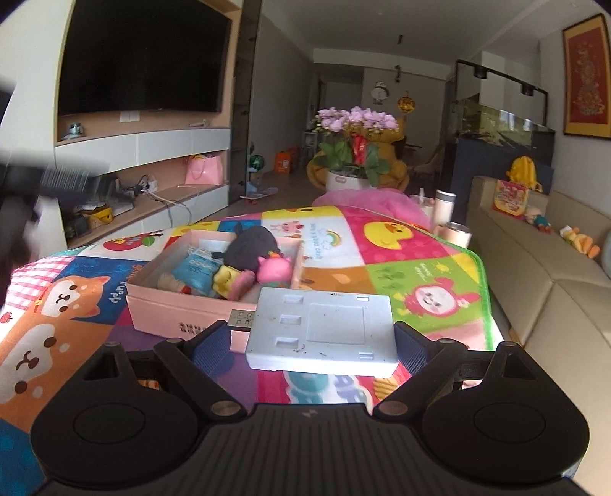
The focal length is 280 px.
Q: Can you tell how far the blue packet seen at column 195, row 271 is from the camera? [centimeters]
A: 37.4 centimeters
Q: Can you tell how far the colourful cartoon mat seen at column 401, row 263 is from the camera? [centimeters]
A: 53.8 centimeters
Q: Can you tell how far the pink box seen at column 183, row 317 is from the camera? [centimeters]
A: 28.7 centimeters
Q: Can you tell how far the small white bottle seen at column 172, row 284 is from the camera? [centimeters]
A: 34.7 centimeters
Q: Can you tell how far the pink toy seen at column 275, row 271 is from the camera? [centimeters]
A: 36.3 centimeters
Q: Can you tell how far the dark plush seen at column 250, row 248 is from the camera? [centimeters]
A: 37.7 centimeters
